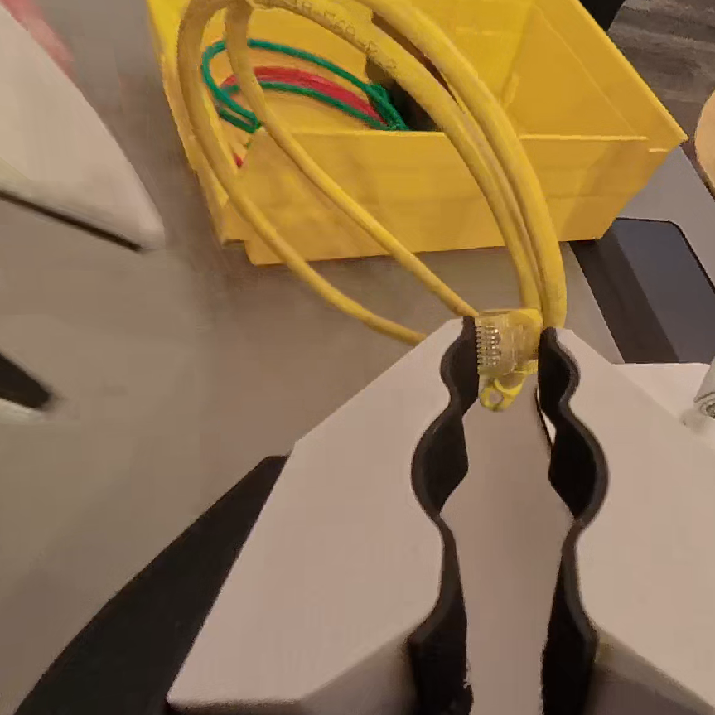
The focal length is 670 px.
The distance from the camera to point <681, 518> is 3.0 inches.
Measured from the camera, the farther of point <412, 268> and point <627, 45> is point <627, 45>.
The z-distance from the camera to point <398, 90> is 20.1 inches.
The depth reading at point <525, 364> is 5.6 inches.
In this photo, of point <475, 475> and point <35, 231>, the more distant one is point <35, 231>.
